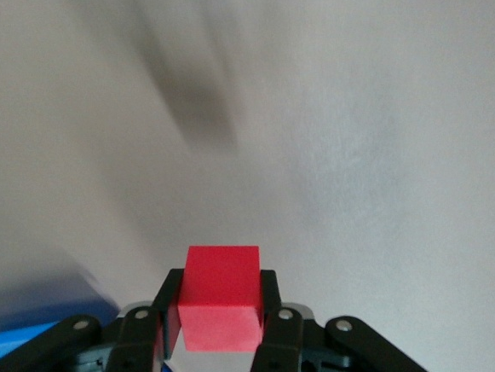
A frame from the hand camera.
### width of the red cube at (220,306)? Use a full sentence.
The breadth of the red cube at (220,306) is about 0.033 m.

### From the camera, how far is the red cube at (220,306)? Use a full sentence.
From the look of it, the red cube at (220,306) is 0.126 m from the camera.

